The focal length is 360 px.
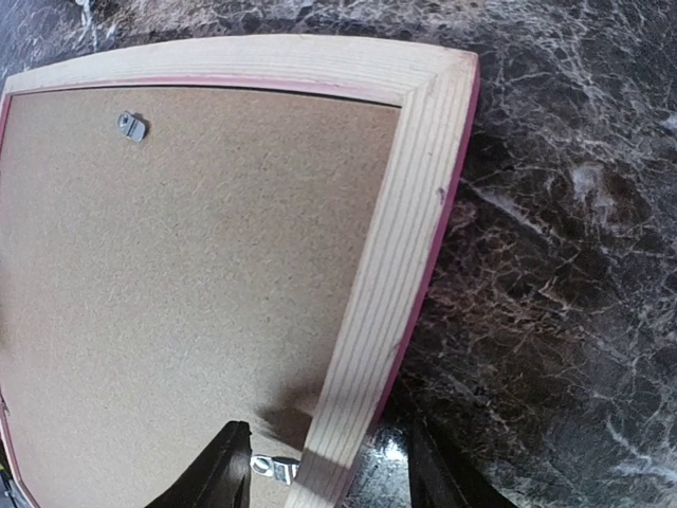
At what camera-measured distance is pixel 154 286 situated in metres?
0.12

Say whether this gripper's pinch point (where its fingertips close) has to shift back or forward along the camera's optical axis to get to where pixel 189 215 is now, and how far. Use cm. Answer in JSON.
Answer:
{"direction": "forward", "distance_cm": 2.4}

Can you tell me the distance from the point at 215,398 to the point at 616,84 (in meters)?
0.16

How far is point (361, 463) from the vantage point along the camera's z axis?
0.10 meters

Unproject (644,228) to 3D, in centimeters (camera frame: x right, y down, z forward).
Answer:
(8.2, -0.7, 6.9)

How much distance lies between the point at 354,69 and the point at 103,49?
0.16m

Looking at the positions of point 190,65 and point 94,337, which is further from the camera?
point 94,337

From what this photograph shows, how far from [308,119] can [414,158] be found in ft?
0.12

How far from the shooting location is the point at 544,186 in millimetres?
80

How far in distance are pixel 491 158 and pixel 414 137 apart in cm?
2.2

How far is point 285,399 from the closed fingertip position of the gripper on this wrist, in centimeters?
2.0

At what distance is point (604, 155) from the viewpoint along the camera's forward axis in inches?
2.86

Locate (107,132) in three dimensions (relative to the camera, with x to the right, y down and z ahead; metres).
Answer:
(-0.100, -0.055, 0.137)

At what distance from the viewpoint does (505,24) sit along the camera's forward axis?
0.262 feet

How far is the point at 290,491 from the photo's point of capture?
0.340 ft

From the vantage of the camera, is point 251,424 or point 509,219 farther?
point 251,424

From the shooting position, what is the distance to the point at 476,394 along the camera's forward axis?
0.293ft

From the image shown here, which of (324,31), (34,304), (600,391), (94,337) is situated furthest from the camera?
(34,304)

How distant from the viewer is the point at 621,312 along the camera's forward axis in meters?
0.07

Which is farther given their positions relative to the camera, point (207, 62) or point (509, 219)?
point (207, 62)

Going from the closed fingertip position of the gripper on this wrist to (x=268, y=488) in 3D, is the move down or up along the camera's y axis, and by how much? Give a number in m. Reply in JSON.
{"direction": "down", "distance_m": 0.030}

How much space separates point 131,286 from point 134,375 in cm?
3.8

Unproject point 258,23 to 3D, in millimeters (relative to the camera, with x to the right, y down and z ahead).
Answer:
(-25, -83, 111)

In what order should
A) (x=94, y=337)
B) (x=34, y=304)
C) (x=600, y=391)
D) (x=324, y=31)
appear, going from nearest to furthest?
1. (x=600, y=391)
2. (x=324, y=31)
3. (x=94, y=337)
4. (x=34, y=304)

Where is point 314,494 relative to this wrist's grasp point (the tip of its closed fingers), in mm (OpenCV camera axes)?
(-5, 25, 6)

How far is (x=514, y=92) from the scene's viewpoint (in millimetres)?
81
